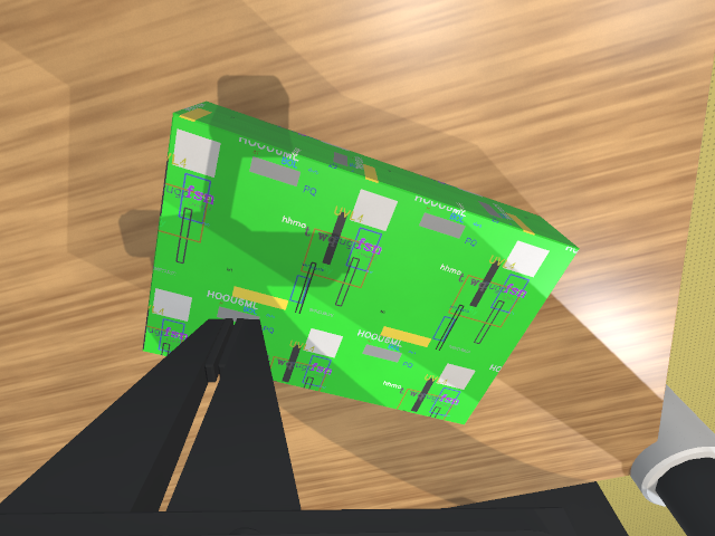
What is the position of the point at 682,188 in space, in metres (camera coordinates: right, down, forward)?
(0.219, -0.054, 0.274)

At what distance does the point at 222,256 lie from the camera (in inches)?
8.92

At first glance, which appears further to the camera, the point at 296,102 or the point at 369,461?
the point at 369,461

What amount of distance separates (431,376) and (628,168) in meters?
0.189

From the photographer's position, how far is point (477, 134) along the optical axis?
253 millimetres

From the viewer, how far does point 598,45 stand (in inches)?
9.13

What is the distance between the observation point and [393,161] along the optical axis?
259mm

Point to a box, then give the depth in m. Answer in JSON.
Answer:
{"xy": [344, 265], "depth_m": 0.232}

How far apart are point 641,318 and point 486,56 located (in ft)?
0.790

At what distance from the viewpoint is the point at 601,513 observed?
569 mm

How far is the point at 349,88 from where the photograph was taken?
0.239 metres

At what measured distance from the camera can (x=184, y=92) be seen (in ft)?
0.777

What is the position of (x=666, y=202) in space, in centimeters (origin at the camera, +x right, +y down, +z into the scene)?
(21.2, -4.5, 27.8)

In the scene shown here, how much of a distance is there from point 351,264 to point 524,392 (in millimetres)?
226

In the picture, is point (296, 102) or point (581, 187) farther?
point (581, 187)

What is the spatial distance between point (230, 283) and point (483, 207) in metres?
0.155

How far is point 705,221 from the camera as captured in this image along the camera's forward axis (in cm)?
103.3
